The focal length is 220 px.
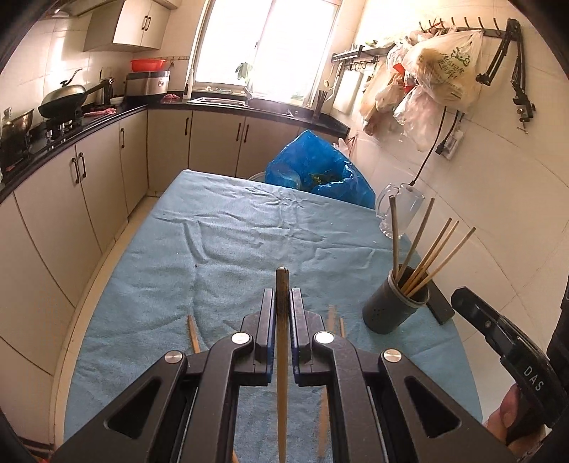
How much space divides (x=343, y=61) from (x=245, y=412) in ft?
6.629

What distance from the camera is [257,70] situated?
1528 mm

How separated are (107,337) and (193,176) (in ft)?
1.520

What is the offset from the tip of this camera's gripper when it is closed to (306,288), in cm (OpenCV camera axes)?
(4.1, 5.1, 23.6)

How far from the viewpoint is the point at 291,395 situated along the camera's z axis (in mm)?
222

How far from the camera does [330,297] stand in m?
0.366

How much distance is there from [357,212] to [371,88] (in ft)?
2.751

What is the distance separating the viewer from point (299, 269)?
0.397m

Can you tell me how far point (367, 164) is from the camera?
109.9 cm

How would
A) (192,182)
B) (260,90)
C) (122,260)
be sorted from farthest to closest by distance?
(260,90) > (192,182) > (122,260)

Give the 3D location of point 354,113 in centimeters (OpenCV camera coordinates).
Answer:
(49.8, -87.2, 129.1)

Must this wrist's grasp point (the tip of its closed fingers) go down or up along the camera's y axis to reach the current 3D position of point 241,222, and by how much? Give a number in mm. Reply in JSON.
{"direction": "up", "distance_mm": 69}

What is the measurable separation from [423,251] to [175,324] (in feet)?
2.513

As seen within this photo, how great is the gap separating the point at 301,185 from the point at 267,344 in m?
0.840

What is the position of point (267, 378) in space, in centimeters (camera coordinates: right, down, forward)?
(-0.5, 5.2, 6.9)

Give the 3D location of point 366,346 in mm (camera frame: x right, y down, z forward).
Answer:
(135, 173, 303)

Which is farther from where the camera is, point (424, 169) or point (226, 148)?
point (226, 148)

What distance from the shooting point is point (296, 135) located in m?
1.382

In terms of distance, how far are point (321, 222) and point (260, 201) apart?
16.0 centimetres

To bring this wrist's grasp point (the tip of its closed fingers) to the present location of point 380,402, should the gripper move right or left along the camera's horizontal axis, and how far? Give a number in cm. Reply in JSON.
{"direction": "right", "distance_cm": 3.4}

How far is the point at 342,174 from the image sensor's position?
77.1 centimetres

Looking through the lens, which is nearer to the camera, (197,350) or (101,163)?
(197,350)

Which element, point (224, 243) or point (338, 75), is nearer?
point (224, 243)

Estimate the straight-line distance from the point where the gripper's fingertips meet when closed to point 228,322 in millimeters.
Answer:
187

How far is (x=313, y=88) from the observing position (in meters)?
1.624

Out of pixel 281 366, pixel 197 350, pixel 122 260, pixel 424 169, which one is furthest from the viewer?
pixel 424 169

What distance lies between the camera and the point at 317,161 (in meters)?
0.855
